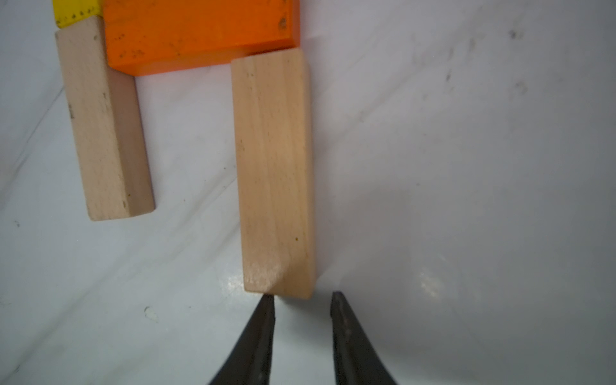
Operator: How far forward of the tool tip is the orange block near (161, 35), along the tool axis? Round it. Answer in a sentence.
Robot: The forward distance from the fingertips along the gripper's pointing direction to the orange block near (161, 35) is 2 inches.
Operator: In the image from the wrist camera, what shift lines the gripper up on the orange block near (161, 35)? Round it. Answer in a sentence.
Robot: In the wrist camera view, aligning the jaws with the orange block near (161, 35) takes a move of 2 inches to the left and 4 inches up.
